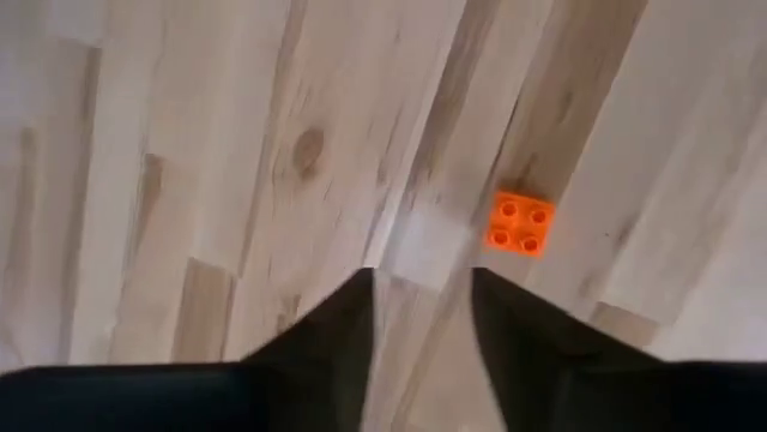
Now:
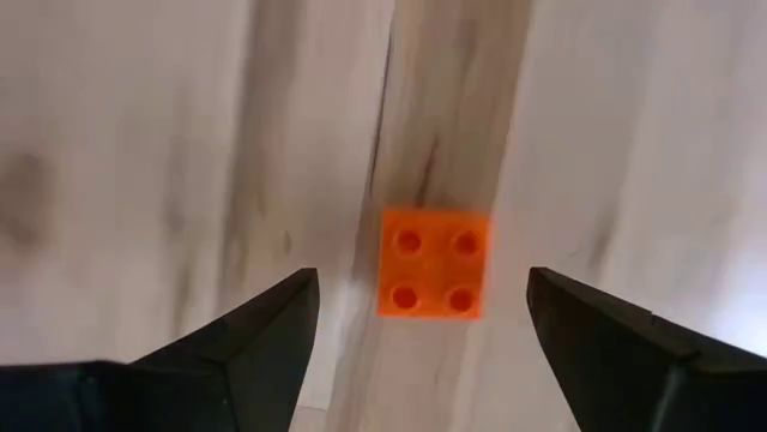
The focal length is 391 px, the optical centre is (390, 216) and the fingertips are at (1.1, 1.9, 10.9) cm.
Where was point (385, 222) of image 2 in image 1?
[496, 197]
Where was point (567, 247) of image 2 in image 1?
[602, 230]
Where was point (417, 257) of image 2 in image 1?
[511, 218]
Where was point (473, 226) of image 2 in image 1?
[545, 208]
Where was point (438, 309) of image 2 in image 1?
[517, 247]
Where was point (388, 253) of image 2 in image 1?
[496, 214]
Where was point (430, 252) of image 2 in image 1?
[518, 217]
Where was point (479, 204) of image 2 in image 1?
[551, 197]
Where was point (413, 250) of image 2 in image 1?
[510, 214]
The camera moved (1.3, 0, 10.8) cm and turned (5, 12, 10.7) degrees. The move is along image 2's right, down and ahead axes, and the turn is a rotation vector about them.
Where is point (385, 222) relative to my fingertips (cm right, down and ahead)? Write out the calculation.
Match in image 1: (496, 197)
Lens distortion: small
With the camera's turn undone = (496, 197) rotated by (-5, -12, -10.7) degrees = (410, 220)
Shift in x = 410 − 385 = 25 px
Pixels from centre = 410 − 390 = 20 px
Depth = (focal length × move right − pixels from centre × move ahead) / shift = (391 × 1.3 − 20 × 10.8) / 25 = (508.3 − 216) / 25 = 292.3 / 25 = 11.7 cm
Right of the camera = (x − centre x) × depth / focal length = (385 − 390) × 11.7 / 391 = -0.1 cm
Down from the camera = (y − centre y) × depth / focal length = (222 − 216) × 11.7 / 391 = 0.2 cm
Offset = (right, down, depth) − fingertips = (-0.1, 0.2, 11.7) − (1.1, 1.9, 10.9) = (-1.2, -1.7, 0.8) cm
Between the fingers? maybe
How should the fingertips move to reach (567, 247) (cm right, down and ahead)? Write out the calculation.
Match in image 1: (602, 230)
Lens distortion: small
With the camera's turn undone = (602, 230) rotated by (-5, -12, -10.7) degrees = (508, 232)
Shift in x = 508 − 567 = -59 px
Pixels from centre = 508 − 390 = 118 px
Depth = (focal length × move right − pixels from centre × move ahead) / shift = (391 × 1.3 − 118 × 10.8) / (-59) = (508.3 − 1274.4) / (-59) = -766.1 / (-59) = 13.0 cm
Right of the camera = (x − centre x) × depth / focal length = (567 − 390) × 13.0 / 391 = 5.9 cm
Down from the camera = (y − centre y) × depth / focal length = (247 − 216) × 13.0 / 391 = 1.0 cm
Offset = (right, down, depth) − fingertips = (5.9, 1.0, 13.0) − (1.1, 1.9, 10.9) = (4.8, -0.9, 2.1) cm
Between the fingers? no
